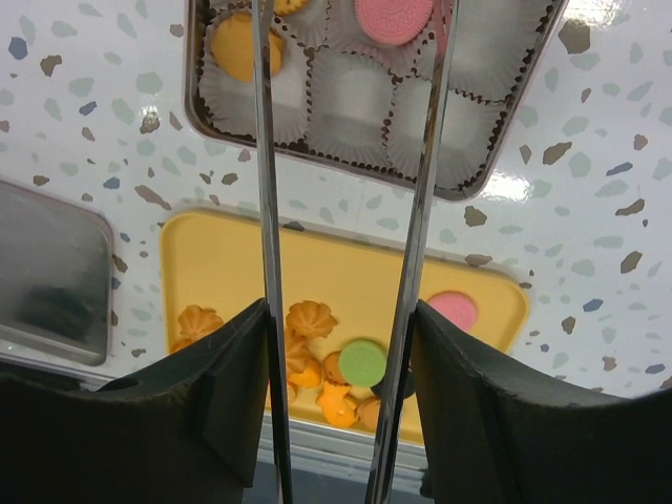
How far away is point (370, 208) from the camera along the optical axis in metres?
0.315

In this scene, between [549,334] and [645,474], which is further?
[549,334]

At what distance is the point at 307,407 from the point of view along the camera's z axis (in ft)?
1.437

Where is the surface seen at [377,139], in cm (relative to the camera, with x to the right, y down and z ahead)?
(2.2, -7.8, 27.1)

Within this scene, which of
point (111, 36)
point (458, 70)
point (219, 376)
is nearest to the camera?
point (219, 376)

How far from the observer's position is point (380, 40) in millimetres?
232

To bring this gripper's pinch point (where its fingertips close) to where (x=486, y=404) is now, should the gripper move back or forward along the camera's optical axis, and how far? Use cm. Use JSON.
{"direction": "back", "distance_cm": 8.0}

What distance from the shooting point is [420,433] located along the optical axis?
0.440 m

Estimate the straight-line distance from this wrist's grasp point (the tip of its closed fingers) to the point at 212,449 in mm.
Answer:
77

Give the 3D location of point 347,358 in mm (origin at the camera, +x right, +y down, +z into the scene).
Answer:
(2, 92, 380)

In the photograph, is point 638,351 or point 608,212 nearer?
point 608,212

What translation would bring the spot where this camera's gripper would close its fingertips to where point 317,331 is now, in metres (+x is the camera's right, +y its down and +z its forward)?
(-0.022, 0.047, 0.219)

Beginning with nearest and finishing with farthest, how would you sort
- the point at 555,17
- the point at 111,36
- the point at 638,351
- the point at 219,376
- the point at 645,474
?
the point at 645,474, the point at 219,376, the point at 555,17, the point at 111,36, the point at 638,351

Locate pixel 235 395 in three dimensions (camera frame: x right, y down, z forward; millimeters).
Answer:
(-25, 32, 95)

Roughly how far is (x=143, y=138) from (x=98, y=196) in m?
0.072

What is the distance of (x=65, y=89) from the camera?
0.954ft

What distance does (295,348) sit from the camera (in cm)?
37.5

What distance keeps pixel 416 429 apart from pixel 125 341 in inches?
12.51

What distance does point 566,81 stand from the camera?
0.256 metres

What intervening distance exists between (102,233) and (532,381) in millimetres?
368

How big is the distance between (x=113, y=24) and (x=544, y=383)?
319 millimetres

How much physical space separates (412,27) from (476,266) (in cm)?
18.3

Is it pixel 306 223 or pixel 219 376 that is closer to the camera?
pixel 219 376

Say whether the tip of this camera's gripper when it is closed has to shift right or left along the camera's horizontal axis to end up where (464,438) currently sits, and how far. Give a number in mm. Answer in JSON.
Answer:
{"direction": "right", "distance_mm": 25}

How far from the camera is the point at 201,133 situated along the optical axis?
240 mm

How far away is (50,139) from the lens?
0.312 metres

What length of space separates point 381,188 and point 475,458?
248mm
